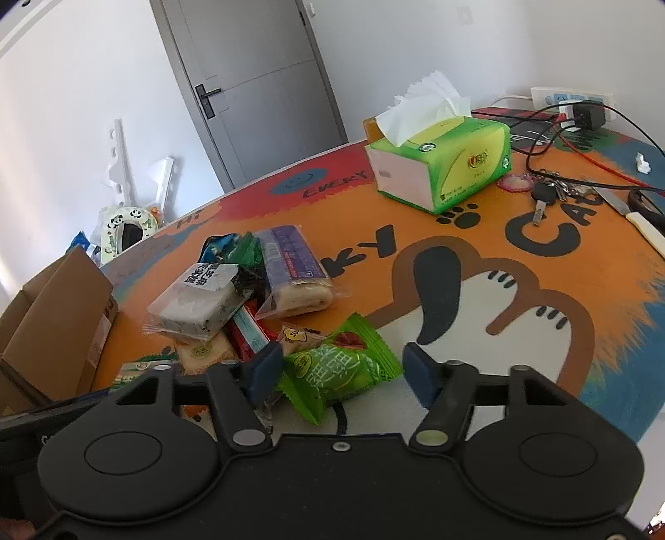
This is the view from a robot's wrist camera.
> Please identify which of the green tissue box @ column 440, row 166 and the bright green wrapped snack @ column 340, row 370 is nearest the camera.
the bright green wrapped snack
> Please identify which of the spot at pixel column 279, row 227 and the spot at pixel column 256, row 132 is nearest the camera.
the spot at pixel column 279, row 227
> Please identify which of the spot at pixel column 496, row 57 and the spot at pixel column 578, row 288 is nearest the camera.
the spot at pixel column 578, row 288
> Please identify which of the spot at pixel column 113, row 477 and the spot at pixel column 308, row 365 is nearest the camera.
the spot at pixel column 113, row 477
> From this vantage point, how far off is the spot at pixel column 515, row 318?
156 mm
